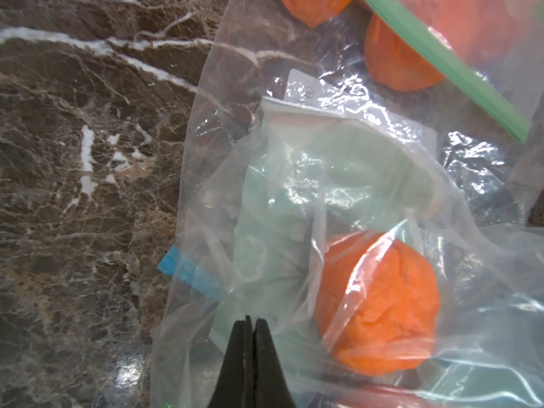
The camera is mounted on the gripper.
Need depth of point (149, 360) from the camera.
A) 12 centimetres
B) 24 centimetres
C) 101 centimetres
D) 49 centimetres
A
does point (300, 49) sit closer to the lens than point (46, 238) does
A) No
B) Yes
A
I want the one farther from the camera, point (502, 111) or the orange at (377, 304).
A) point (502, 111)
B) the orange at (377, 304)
A
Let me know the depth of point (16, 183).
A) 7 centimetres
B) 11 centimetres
B
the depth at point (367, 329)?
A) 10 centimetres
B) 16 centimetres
A
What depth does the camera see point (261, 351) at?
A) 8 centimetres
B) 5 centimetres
A
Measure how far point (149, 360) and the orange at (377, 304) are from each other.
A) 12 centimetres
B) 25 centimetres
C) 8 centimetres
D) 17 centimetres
A
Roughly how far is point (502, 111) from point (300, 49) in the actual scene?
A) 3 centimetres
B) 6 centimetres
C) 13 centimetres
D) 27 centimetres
C
